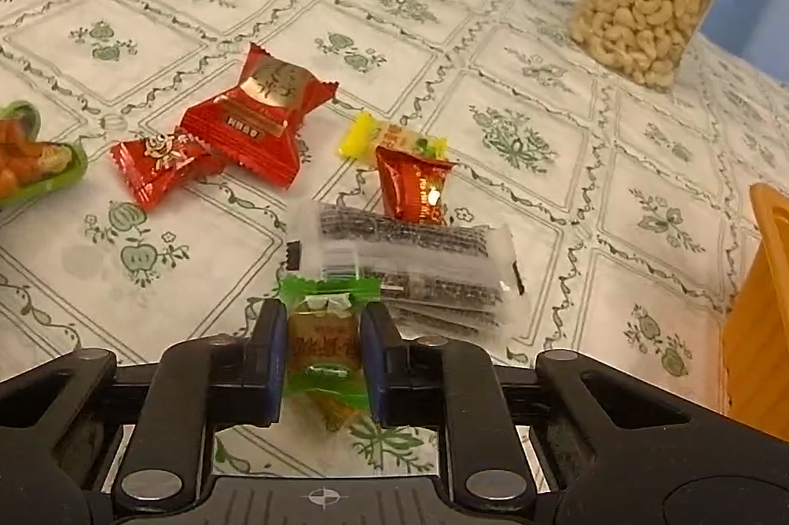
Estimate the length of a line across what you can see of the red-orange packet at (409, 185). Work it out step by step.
Real size: about 2.5 cm
Endpoints: (380, 182), (443, 190)
Size in pixels = sqrt((443 - 380)^2 + (190 - 182)^2) = 64 px
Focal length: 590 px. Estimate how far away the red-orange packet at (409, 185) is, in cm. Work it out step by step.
Distance = focal length * real size / size in pixels = 590 * 2.5 / 64 = 23.0 cm
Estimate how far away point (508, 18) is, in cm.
41.2
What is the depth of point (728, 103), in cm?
43.7
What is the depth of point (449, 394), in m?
0.079
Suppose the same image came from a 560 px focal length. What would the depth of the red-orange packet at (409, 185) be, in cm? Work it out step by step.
Distance = focal length * real size / size in pixels = 560 * 2.5 / 64 = 21.9 cm
